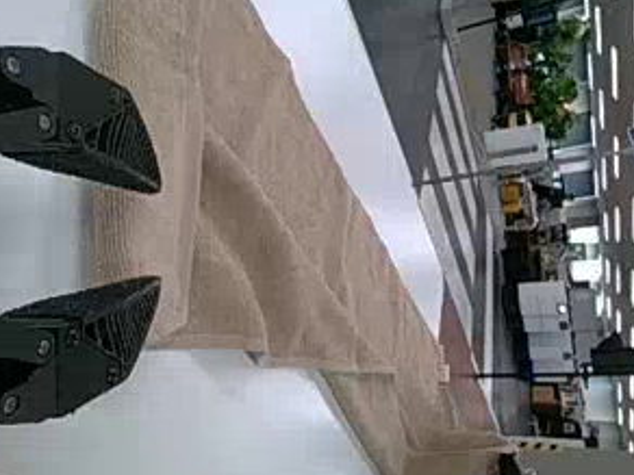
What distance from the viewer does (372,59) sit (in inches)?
131.52

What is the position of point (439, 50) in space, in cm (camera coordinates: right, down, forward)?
(151.2, -230.3, 574.1)

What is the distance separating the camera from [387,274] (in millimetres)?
587

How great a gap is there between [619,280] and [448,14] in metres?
5.794

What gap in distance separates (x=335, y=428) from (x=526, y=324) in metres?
8.569

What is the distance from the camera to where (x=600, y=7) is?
8884mm

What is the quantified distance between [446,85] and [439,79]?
1.113 feet

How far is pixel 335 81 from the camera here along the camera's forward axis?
56.1 cm

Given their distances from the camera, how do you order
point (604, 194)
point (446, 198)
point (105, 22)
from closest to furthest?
point (105, 22), point (446, 198), point (604, 194)

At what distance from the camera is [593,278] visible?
28.269 ft

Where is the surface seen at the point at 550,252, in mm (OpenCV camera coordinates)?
(4363, 283, 8713)

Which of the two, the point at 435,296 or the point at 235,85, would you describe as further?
the point at 435,296

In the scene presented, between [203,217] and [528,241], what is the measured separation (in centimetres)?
942.7

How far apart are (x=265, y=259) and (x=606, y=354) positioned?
5.185 metres

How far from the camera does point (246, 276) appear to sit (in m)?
0.346

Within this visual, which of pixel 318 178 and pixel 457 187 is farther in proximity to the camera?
pixel 457 187

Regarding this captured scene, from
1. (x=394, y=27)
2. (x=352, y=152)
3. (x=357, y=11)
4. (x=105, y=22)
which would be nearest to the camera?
(x=105, y=22)

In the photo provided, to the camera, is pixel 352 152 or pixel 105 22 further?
pixel 352 152

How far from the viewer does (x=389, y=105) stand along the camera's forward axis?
142.62 inches

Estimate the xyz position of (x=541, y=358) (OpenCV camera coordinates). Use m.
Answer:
(4.063, 2.198, 8.432)

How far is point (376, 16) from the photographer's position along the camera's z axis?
11.728 ft

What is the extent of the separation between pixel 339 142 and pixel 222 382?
31.2 centimetres

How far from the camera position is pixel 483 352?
601.4 cm
